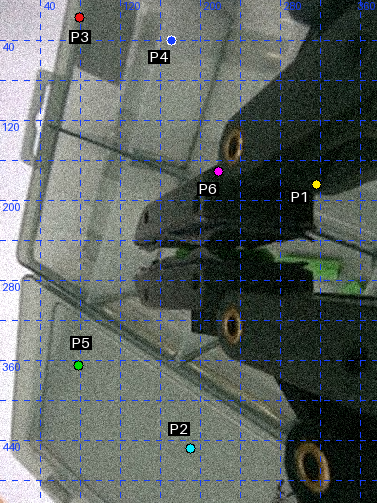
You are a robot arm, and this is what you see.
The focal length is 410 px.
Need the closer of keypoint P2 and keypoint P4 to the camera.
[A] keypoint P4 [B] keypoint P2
A
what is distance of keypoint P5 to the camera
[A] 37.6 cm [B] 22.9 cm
B
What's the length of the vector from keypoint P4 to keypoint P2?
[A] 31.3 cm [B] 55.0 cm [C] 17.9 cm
C
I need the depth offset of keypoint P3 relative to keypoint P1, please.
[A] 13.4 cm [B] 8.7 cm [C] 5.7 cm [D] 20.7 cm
B
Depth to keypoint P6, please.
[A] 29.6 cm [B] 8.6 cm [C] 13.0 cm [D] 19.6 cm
B
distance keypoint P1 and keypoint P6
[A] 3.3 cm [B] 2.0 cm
B
